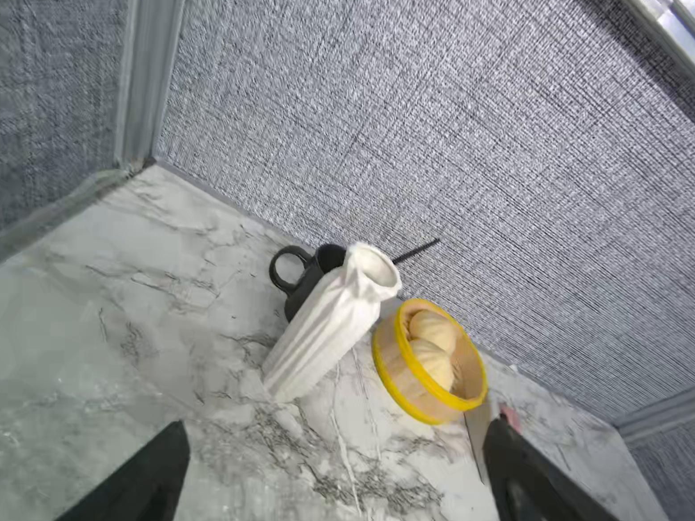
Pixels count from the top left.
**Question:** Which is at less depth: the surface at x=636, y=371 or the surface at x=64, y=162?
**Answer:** surface at x=64, y=162

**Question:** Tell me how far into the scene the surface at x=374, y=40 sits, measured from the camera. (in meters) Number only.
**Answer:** 0.387

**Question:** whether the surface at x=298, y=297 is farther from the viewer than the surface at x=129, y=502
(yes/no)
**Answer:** yes

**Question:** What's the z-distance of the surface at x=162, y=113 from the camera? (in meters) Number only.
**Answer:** 0.439

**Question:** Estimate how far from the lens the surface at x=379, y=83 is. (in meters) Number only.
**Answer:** 0.412

